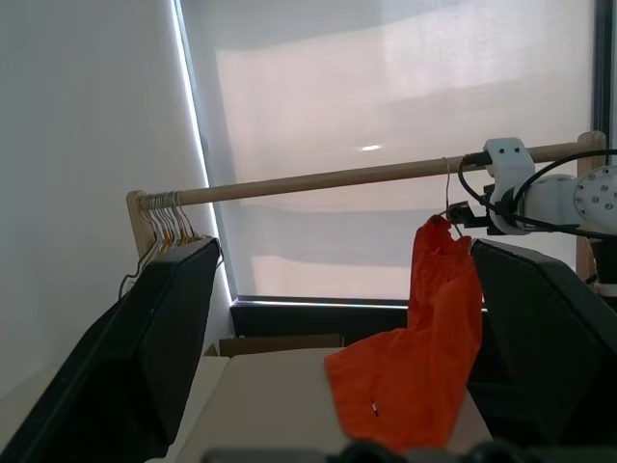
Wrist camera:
Report the depth value at pixel 155,285.
Answer: Approximately 0.072 meters.
Report the depth value at pixel 595,214.
Answer: Approximately 0.335 meters.
Report the depth value at pixel 333,430.
Answer: Approximately 0.519 meters.
Report the depth value at the wooden rail at 337,179.
Answer: Approximately 0.678 meters.
Report the depth value at pixel 580,200.
Answer: Approximately 0.342 meters.
Report the depth value at pixel 355,401.
Answer: Approximately 0.573 meters.
whether pixel 409,329 is farther from the viewer than pixel 152,319
(Y/N)
Answer: Y.
